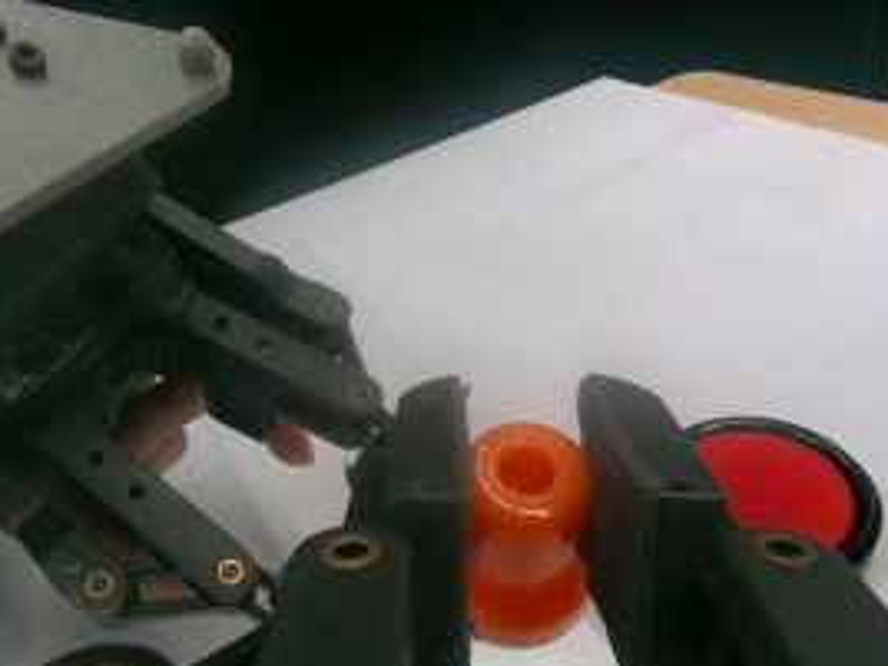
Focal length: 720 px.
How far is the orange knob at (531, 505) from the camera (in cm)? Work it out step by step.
Real size ≈ 3.0 cm
Opposite edges: (524, 645), (535, 427)
Apparent size = √((535 − 524)² + (645 − 427)²) = 218 px
Distance from the camera = focal length × real size ÷ apparent size = 720 × 3.0 ÷ 218 = 9.9 cm
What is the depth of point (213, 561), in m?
0.129
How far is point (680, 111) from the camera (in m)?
0.493
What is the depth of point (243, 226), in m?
0.482
